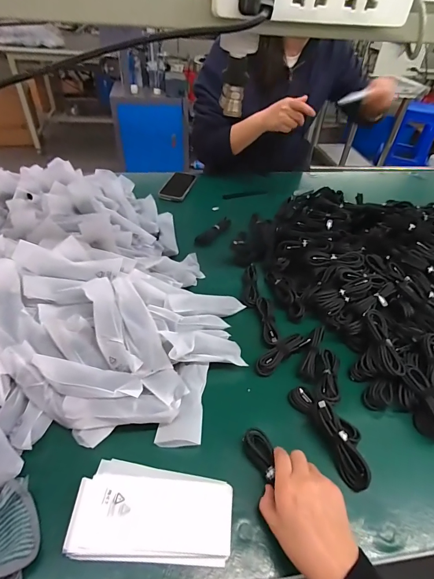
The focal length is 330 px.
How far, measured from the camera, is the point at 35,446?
43.4 centimetres

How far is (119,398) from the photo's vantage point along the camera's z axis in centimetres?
44.6

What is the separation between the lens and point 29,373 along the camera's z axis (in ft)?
1.465

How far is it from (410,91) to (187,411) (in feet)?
8.334

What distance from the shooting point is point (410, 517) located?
0.411m

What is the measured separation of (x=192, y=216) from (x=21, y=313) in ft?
1.735

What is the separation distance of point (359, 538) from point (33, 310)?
0.517 meters

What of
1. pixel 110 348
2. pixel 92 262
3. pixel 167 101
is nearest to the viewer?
pixel 110 348

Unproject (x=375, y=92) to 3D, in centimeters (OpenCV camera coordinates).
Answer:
(39.6, -49.4, 81.5)

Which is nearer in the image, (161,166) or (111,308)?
(111,308)

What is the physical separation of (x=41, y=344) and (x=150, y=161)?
2040 mm

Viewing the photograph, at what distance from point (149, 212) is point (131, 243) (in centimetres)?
18.5

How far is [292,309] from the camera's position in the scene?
62.8 centimetres

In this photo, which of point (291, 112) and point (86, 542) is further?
point (291, 112)

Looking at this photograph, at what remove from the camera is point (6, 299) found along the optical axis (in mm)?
452

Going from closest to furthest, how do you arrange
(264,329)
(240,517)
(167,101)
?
(240,517) → (264,329) → (167,101)

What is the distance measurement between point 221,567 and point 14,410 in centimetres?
32.6

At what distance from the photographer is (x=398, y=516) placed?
0.413 metres

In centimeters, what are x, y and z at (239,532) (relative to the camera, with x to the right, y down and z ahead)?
(2.7, 28.6, 38.4)

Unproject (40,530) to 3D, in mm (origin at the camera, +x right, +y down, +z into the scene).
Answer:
(-200, 272, 368)

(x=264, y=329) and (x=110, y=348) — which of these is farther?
(x=264, y=329)

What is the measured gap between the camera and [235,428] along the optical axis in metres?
0.488

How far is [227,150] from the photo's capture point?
1018 mm
